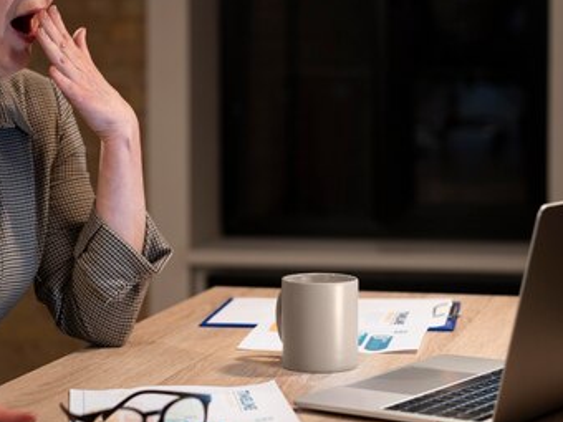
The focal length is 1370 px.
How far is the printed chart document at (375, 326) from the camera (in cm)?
206.1
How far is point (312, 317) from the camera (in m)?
1.738
